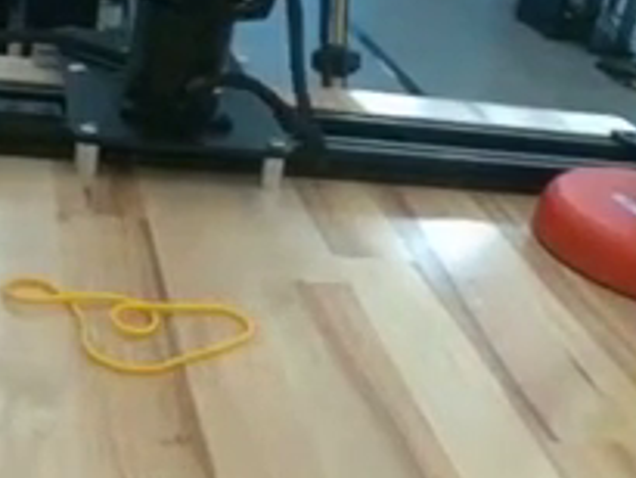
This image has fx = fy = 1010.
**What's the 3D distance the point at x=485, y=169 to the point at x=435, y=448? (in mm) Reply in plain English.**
About 303mm apart.

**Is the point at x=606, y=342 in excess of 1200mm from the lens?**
nope

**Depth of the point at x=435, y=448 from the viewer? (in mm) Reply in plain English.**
I'd estimate 385mm.

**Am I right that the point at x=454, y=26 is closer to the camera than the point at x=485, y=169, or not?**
nope

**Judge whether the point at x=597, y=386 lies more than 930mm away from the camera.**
nope

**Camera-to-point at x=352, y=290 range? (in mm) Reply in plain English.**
496mm from the camera.

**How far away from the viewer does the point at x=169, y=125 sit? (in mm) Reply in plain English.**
I'd say 580mm.

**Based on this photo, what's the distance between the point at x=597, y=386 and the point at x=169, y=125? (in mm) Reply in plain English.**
276mm or so.

